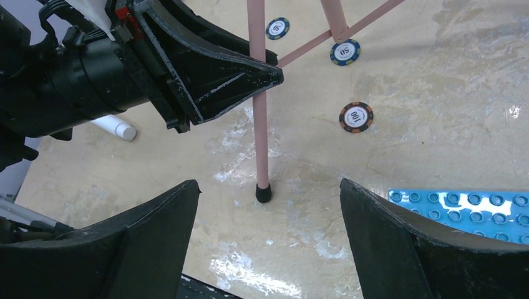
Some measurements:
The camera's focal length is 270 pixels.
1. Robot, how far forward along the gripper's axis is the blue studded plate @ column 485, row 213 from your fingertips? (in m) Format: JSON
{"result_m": 0.040}
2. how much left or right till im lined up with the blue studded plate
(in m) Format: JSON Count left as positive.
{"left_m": -0.192}
